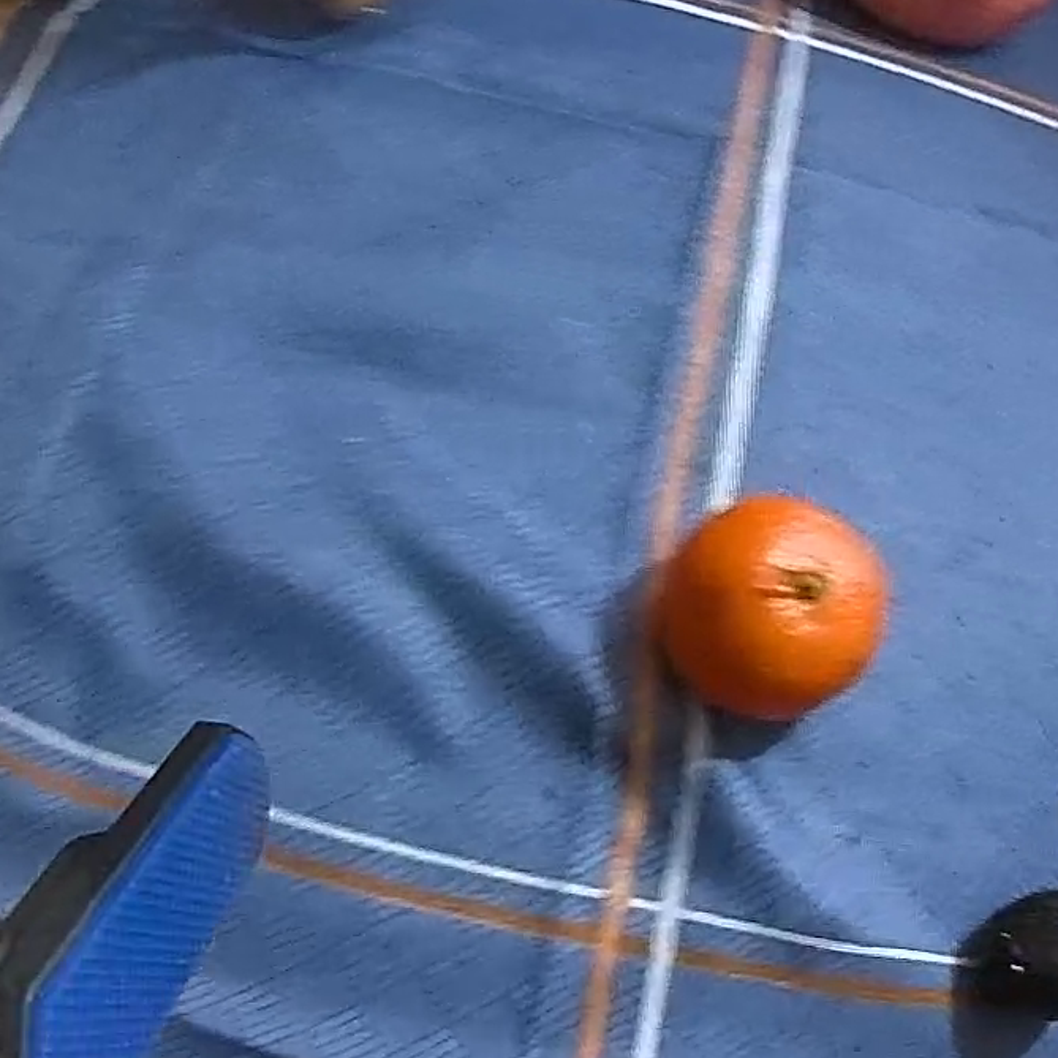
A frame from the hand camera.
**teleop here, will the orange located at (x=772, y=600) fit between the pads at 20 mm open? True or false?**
False

